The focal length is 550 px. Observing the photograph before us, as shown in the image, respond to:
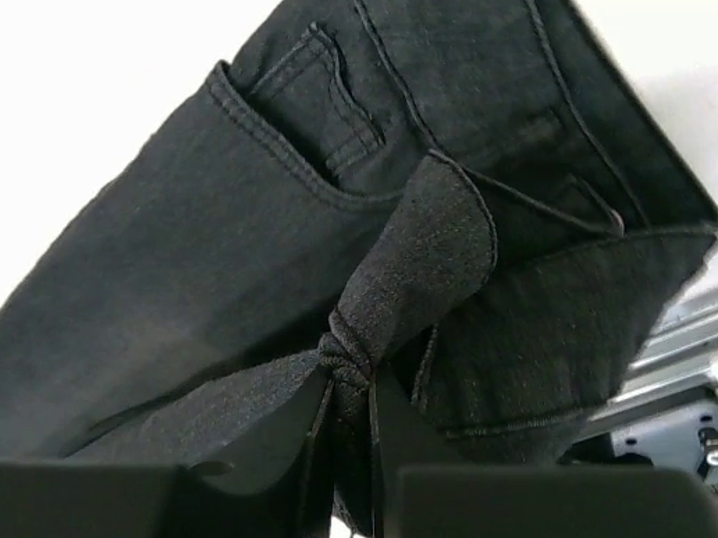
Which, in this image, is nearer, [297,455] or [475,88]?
[297,455]

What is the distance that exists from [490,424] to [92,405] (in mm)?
242

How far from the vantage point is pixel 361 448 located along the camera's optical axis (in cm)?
12.0

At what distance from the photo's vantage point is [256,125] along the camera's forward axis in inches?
9.03

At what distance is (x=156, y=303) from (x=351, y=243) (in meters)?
0.11

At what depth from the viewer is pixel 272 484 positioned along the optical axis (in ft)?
0.20

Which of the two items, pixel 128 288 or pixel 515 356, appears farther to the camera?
pixel 128 288

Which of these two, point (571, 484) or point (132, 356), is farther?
point (132, 356)

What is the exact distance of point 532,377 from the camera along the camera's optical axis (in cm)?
18.3

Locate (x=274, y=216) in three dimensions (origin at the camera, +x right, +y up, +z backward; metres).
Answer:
(-0.036, 0.022, -0.244)

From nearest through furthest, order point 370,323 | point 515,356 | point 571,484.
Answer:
point 571,484, point 370,323, point 515,356

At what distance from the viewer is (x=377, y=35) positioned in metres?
0.21

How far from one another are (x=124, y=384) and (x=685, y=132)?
11.56 inches

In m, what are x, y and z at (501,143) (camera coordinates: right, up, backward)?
(0.055, 0.048, -0.214)

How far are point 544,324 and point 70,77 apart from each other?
0.762 feet

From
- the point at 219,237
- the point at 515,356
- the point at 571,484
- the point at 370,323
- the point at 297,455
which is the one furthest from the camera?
the point at 219,237

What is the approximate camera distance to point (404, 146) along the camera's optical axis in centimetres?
22.1

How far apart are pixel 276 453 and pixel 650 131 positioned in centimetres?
19.6

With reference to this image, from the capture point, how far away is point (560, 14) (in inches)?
7.74

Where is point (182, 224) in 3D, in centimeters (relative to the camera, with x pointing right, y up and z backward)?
(-8.0, 2.0, -25.6)

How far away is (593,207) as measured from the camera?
216mm

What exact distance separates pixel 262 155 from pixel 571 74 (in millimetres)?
124

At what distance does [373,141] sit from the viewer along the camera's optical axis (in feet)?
0.73
